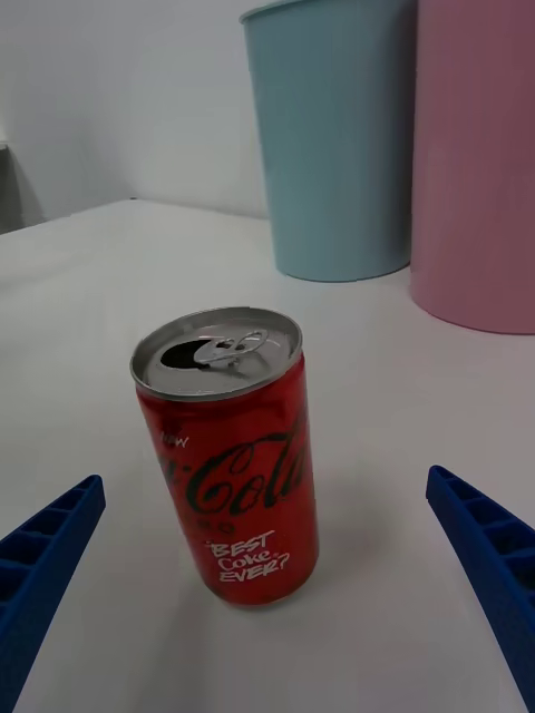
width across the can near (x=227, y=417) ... 4.8 cm.
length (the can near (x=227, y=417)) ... 10.9 cm.
